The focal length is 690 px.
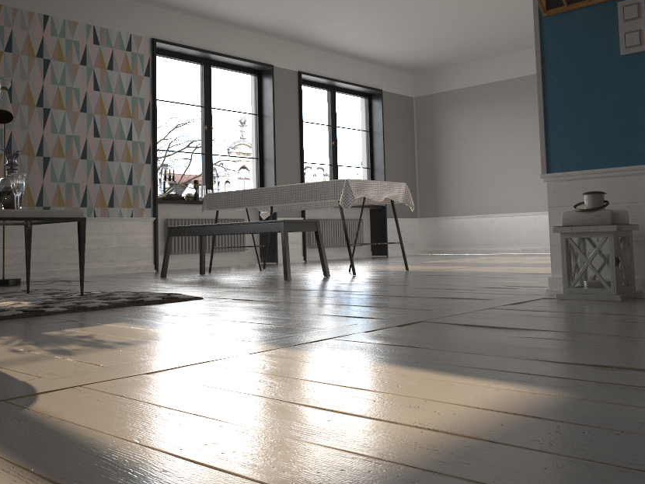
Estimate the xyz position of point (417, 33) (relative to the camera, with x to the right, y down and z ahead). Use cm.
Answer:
(126, -277, 892)

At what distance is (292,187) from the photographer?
19.6ft

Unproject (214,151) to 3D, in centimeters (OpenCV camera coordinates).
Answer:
(-736, -615, 4681)

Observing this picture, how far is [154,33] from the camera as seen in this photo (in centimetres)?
774

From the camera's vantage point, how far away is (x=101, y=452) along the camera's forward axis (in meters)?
1.05

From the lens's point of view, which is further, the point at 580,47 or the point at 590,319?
the point at 580,47

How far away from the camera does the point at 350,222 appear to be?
10378 millimetres

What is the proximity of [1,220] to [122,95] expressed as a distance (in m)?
4.10

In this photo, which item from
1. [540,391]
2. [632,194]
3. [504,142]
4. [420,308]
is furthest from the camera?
[504,142]

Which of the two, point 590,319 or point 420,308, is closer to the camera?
point 590,319

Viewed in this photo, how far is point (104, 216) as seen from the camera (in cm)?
730

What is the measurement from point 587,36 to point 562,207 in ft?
2.79

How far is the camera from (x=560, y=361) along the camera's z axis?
1599 mm

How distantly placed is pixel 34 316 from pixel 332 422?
7.70ft

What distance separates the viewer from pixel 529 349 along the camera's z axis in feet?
5.83

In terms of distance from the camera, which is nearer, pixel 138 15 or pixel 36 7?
pixel 36 7

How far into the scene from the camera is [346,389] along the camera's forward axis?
1.40 m

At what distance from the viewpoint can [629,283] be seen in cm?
302

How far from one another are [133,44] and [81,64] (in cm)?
69

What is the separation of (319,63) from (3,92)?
4.97 metres

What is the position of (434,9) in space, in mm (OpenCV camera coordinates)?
(1340, -2773, 7989)

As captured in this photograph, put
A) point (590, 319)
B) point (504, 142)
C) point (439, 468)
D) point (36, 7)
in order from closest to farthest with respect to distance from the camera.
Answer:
point (439, 468) < point (590, 319) < point (36, 7) < point (504, 142)

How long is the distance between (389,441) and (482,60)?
10146 mm
